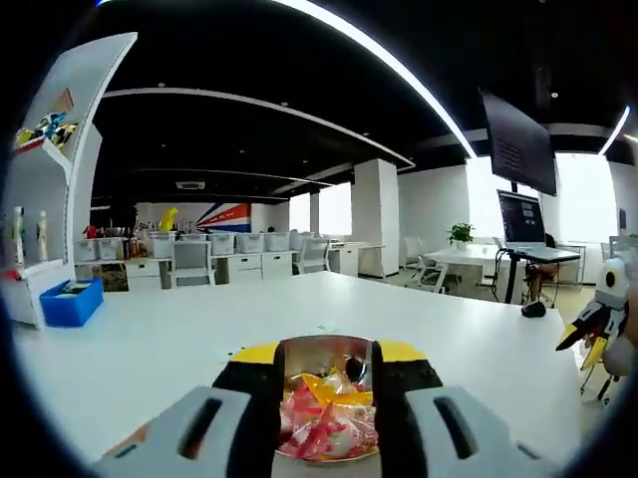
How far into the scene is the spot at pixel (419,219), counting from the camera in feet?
15.5
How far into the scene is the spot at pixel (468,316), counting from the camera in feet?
1.5
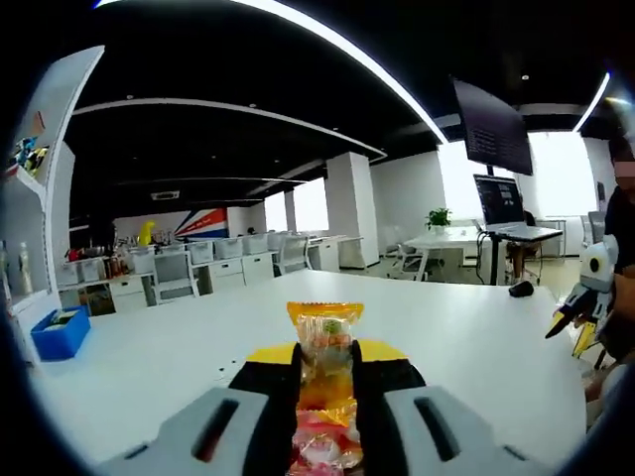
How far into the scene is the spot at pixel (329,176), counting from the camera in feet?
15.1
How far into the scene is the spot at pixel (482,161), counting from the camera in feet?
1.9
